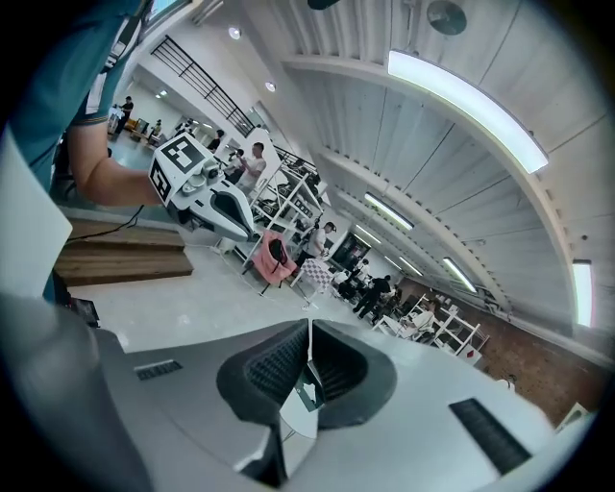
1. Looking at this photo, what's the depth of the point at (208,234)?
357.5 cm
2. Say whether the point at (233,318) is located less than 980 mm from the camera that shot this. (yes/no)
no
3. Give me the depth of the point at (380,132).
256.4 cm
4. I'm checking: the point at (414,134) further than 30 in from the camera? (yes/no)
yes
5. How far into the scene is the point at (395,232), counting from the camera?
701.8 cm
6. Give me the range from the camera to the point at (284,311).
367.4 cm
